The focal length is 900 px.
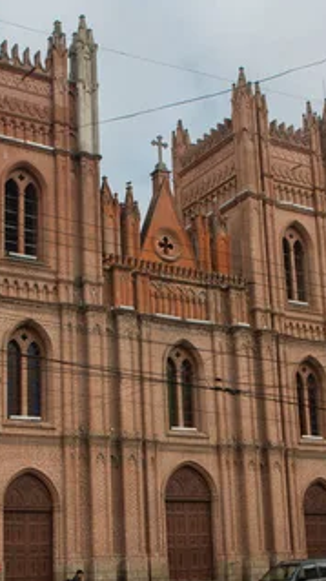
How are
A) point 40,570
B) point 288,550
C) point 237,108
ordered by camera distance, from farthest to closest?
1. point 237,108
2. point 288,550
3. point 40,570

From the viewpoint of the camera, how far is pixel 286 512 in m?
35.5

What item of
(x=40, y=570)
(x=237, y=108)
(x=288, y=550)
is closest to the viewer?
(x=40, y=570)

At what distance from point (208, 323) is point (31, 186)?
882 centimetres

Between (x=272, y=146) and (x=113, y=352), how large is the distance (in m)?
13.8

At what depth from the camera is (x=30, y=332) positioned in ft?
105

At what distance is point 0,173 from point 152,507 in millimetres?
13296

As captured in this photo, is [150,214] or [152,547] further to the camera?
[150,214]

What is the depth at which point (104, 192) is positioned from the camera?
3598cm

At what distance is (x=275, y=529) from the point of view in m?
34.8

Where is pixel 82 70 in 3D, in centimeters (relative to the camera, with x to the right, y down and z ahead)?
(-319, -867, 3651)

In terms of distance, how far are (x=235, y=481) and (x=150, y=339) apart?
6553mm

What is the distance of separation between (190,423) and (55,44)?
15.7 m

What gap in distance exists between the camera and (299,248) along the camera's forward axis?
41542 millimetres

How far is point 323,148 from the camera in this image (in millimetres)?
43519

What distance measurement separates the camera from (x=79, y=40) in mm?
36997

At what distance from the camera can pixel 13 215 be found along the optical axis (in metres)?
33.3

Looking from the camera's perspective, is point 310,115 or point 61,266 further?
point 310,115

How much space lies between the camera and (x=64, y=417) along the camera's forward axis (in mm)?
30885

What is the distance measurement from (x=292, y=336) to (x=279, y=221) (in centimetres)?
530

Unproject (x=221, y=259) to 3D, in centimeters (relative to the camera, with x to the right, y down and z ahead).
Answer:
(246, -129, 3860)

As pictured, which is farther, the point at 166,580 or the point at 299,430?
the point at 299,430

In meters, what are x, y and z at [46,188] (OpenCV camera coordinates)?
(-4.37, -3.80, 34.08)
